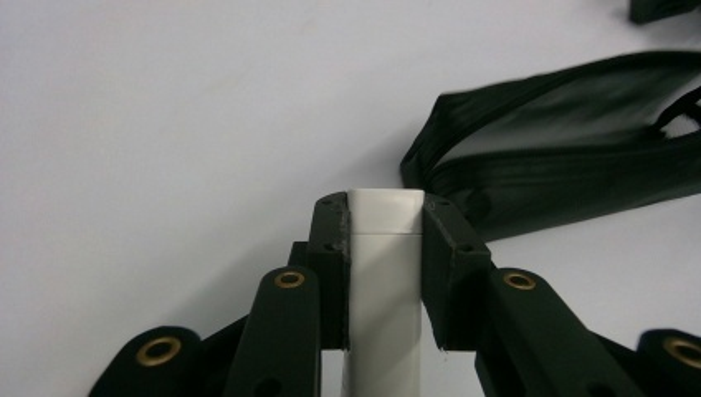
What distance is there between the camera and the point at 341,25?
0.829 ft

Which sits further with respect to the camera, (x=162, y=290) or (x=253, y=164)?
(x=253, y=164)

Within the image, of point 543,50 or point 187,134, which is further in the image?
point 543,50

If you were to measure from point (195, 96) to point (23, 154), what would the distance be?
0.297ft

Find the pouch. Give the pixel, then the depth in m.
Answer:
(569, 157), 0.138 m

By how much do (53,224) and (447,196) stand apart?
18.4 centimetres

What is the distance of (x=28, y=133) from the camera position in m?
0.189

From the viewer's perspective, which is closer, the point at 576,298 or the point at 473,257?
the point at 473,257

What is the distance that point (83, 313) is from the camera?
157 millimetres

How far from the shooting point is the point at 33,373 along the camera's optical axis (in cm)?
14.6

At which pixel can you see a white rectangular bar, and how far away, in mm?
(384, 273), 89 mm

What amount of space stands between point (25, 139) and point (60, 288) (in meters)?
0.087

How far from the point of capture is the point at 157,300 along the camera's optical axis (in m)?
0.163

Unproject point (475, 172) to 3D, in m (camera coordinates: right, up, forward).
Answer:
(0.049, 0.010, 0.138)

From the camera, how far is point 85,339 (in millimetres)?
153

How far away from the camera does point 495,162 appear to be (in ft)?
0.447

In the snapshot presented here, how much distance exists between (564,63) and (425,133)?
0.571ft

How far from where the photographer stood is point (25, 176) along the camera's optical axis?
0.587ft

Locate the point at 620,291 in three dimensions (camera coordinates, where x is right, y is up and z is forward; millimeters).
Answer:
(149, -51, 194)
